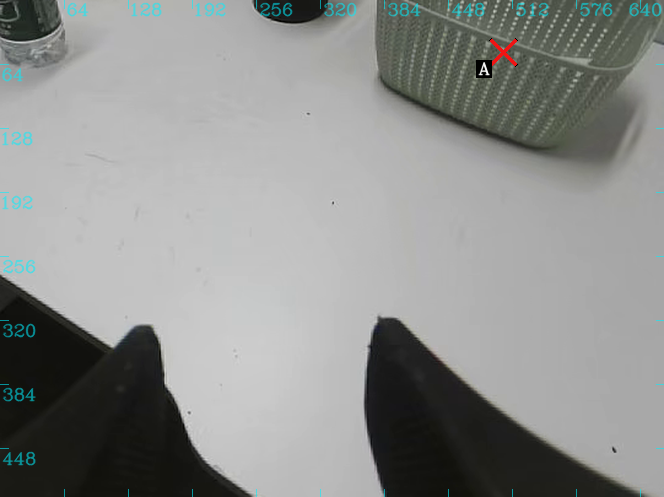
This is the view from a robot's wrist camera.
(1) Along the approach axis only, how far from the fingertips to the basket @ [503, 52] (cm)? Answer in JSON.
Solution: {"answer_cm": 34.7}
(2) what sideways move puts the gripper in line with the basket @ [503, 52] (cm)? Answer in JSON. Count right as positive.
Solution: {"right_cm": 17.6}
